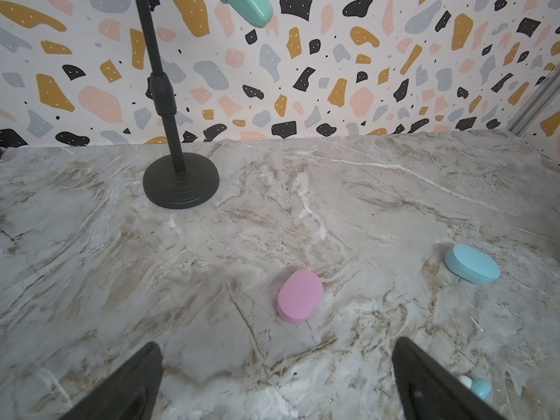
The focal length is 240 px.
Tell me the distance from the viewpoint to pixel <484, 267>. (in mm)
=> 310 millimeters.
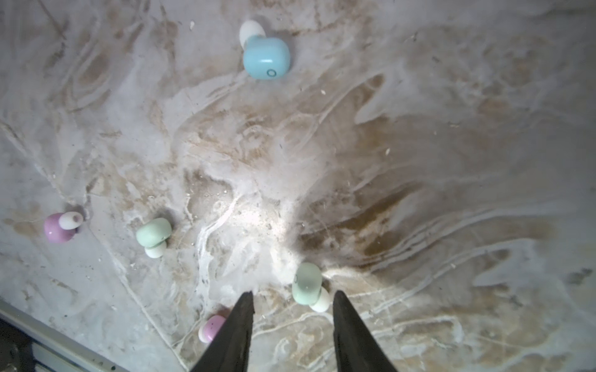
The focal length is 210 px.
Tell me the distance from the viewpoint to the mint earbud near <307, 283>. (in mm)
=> 117 millimeters.
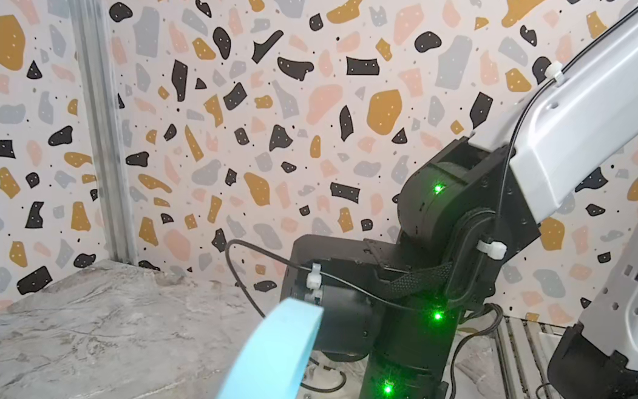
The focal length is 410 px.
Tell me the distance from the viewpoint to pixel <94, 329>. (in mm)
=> 575 millimeters.
